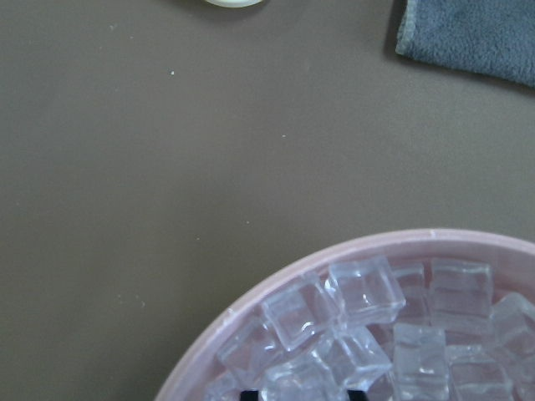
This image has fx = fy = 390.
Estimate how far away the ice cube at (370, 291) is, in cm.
18.3
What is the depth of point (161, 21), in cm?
23.0
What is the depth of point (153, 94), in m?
0.227
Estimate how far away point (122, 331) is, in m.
0.215
